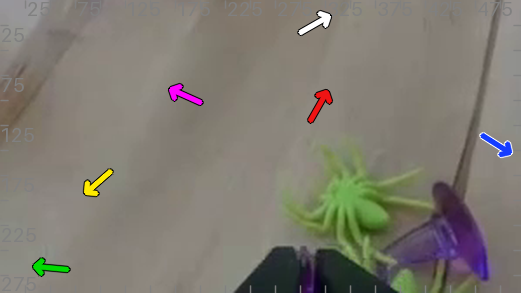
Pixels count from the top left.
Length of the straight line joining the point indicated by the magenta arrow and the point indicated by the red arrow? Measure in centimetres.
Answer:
Around 4.4 centimetres, point to point.
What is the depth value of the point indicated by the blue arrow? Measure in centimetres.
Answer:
About 13.9 centimetres.
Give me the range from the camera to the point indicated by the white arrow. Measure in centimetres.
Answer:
17.3 centimetres.
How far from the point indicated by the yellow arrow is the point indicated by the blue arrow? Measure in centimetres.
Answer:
It comes to 10.6 centimetres.
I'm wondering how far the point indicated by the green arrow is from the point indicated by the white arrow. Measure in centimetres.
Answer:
Roughly 10.8 centimetres in a straight line.
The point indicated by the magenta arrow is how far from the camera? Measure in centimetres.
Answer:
Around 16.1 centimetres.
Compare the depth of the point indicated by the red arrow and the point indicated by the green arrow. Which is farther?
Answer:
The point indicated by the red arrow is farther.
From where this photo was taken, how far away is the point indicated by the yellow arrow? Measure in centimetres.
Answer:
I'd estimate 14.2 centimetres.
